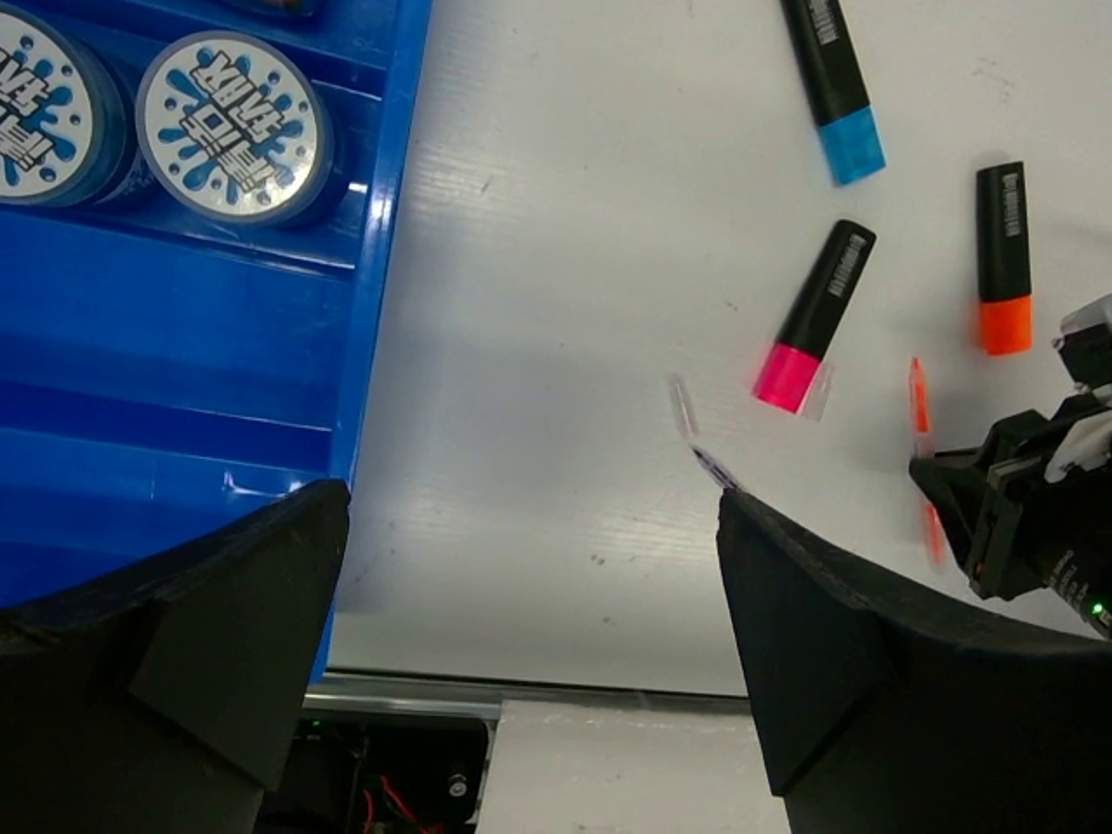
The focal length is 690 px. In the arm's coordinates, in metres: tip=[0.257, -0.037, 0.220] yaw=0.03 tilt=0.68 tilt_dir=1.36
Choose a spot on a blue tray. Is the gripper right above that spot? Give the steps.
Blue tray: at (186, 355)
Going straight down, the gripper lands at: (468, 364)
Offset right in the image ~ -0.134 m
Offset up in the image ~ 0.007 m
Image right, in the arm's axes = (cos(yaw), sin(yaw)) = (cos(0.03), sin(0.03)) = (1.000, 0.030)
Image up, in the arm's axes = (-sin(yaw), cos(yaw)) = (-0.030, 1.000)
Move = offset right * image right + offset up * image up = -0.134 * (1.000, 0.030) + 0.007 * (-0.030, 1.000) = (-0.134, 0.003) m
Goal = tip + move = (0.257, -0.037) + (-0.134, 0.003) = (0.123, -0.034) m
Length of the move = sqrt((-0.134)**2 + 0.003**2) = 0.134 m
Lined up (within 0.02 m)? 0.134 >= 0.02, so no
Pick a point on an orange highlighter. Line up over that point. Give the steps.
Orange highlighter: at (916, 383)
Going straight down, the gripper lands at: (468, 364)
Offset right in the image ~ 0.261 m
Offset up in the image ~ -0.016 m
Image right, in the arm's axes = (cos(yaw), sin(yaw)) = (cos(0.03), sin(0.03)) = (1.000, 0.030)
Image up, in the arm's axes = (-sin(yaw), cos(yaw)) = (-0.030, 1.000)
Move = offset right * image right + offset up * image up = 0.261 * (1.000, 0.030) + (-0.016) * (-0.030, 1.000) = (0.261, -0.008) m
Goal = tip + move = (0.257, -0.037) + (0.261, -0.008) = (0.518, -0.045) m
Length of the move = sqrt(0.261**2 + (-0.008)**2) = 0.261 m
Lined up before moving (within 0.02 m)? 0.261 >= 0.02, so no
